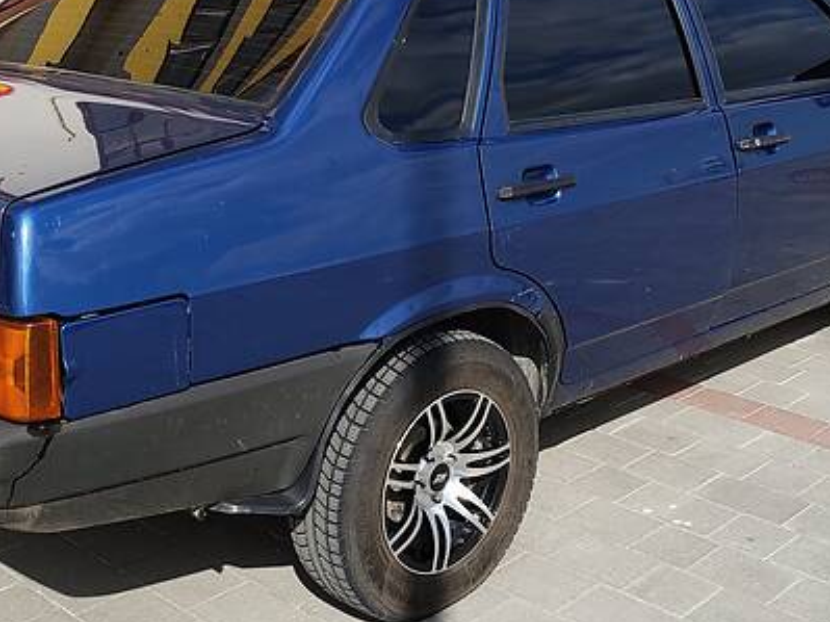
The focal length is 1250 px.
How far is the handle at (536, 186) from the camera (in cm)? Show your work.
Opposite edges: (497, 191), (576, 180)
Physical span: about 15.2 cm
Span in pixels = sqrt((576 - 497)^2 + (191 - 180)^2) = 80 px
Distance from the camera = focal length * physical span / span in pixels = 1250 * 15.2 / 80 = 237.5 cm
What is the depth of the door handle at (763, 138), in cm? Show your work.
Opposite edges: (736, 141), (790, 141)
Physical span: about 12.9 cm
Span in pixels = 790 - 736 = 54 px
Distance from the camera = focal length * physical span / span in pixels = 1250 * 12.9 / 54 = 298.6 cm
